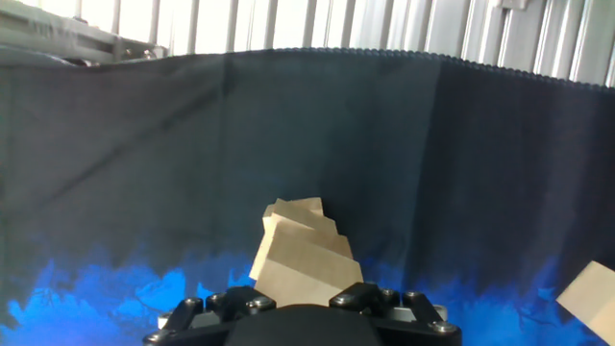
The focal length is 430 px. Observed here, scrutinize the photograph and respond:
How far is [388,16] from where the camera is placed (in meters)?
0.456

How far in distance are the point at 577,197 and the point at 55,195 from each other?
56.9 centimetres

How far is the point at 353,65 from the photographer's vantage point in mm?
458

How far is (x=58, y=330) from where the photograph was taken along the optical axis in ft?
1.634

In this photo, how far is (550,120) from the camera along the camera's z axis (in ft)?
1.524

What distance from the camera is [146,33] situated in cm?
45.7

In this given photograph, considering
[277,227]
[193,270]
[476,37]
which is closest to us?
[277,227]

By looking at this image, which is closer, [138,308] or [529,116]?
[529,116]

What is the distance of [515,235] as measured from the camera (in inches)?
18.93

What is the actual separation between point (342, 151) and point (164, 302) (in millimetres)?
263

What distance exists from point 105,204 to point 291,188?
205mm

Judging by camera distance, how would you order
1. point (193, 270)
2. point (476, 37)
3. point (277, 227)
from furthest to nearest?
point (193, 270)
point (476, 37)
point (277, 227)

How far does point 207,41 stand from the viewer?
45.8cm

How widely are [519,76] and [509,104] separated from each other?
0.100 ft

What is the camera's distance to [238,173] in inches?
18.64

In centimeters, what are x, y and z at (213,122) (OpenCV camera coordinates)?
(-10.4, -5.0, 46.6)

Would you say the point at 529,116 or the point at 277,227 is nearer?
the point at 277,227

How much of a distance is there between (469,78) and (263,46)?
219mm

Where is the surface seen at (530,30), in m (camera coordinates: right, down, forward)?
(0.231, -0.145, 0.457)

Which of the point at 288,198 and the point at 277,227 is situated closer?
the point at 277,227

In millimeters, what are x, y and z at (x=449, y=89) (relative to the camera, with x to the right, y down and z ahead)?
(147, -83, 460)

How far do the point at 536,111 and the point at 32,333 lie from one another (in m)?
0.614

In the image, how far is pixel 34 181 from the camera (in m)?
0.475
